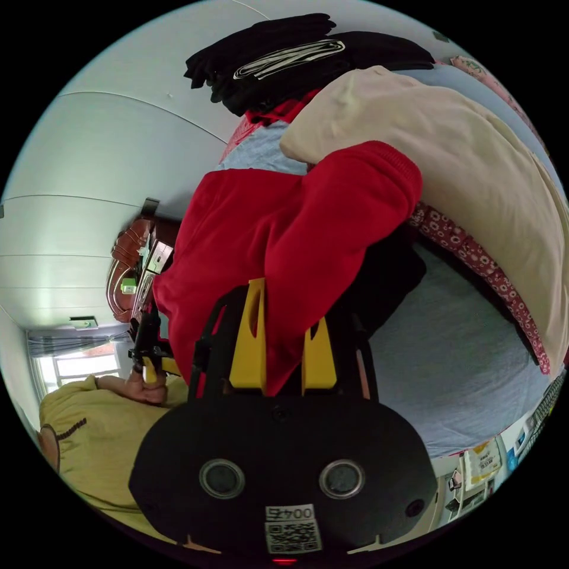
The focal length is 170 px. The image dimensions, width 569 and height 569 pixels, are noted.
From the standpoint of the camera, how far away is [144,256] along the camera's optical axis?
906mm

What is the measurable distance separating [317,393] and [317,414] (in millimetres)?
16

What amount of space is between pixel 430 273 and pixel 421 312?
0.179ft

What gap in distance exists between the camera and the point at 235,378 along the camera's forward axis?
0.200ft

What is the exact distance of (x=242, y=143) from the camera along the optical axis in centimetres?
42.5

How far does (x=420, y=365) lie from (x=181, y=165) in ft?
3.648

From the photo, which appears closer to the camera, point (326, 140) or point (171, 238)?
point (326, 140)

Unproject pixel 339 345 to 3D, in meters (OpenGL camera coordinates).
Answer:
(0.026, -0.027, -0.074)

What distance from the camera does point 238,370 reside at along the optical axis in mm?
64

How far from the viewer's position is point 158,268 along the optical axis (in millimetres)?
992

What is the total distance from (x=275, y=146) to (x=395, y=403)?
59.1 cm

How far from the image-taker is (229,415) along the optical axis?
44 millimetres

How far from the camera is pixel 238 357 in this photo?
0.225 feet

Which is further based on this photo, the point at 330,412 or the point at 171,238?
the point at 171,238

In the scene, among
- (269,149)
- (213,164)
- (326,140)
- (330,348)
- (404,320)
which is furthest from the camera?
(213,164)

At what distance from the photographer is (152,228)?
32.55 inches

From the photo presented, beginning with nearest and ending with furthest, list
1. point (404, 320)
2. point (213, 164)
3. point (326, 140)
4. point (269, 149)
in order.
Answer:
1. point (326, 140)
2. point (404, 320)
3. point (269, 149)
4. point (213, 164)

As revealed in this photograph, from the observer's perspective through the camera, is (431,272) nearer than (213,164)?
Yes

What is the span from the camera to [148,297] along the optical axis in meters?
1.225

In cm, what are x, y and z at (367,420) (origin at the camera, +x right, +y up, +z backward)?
(2.8, -4.5, -4.1)

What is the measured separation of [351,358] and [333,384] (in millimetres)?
15

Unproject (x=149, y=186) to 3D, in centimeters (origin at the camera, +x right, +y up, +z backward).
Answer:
(-73.7, 55.0, -62.4)

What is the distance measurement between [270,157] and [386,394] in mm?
544
